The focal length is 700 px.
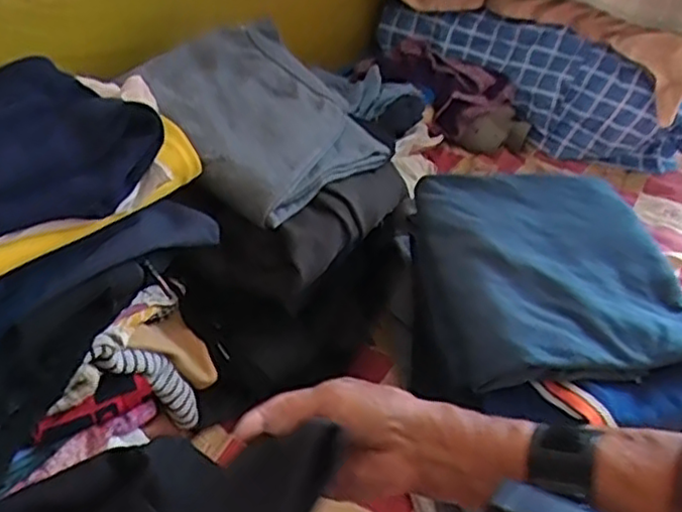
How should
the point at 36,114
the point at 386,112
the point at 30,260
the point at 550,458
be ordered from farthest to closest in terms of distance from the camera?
1. the point at 386,112
2. the point at 36,114
3. the point at 30,260
4. the point at 550,458

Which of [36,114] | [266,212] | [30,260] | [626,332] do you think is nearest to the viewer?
[30,260]

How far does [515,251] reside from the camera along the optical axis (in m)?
0.673

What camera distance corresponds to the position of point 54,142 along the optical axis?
511 millimetres

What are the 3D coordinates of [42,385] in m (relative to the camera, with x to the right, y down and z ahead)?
(-0.230, 0.100, 0.542)

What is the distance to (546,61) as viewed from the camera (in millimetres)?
1177

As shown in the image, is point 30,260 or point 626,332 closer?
point 30,260

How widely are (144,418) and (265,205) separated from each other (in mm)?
229

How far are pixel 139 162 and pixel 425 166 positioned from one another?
59.8 cm

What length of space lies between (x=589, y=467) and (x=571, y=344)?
227 millimetres

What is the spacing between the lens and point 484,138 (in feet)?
4.023

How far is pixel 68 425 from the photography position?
0.579 metres

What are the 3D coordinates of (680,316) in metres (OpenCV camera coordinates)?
(0.305, 0.055, 0.631)

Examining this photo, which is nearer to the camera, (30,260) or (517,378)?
(30,260)

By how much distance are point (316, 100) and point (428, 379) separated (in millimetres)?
335

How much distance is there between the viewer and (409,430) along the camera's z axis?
420 mm

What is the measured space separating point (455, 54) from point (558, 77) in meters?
0.192

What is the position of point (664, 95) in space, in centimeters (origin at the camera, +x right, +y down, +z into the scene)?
(51.0, -25.4, 111.0)

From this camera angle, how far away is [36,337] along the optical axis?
512 mm

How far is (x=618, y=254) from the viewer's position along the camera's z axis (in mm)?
680

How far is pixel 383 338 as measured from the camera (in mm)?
829

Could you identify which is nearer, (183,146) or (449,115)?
(183,146)

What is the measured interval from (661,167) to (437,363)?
2.651 feet
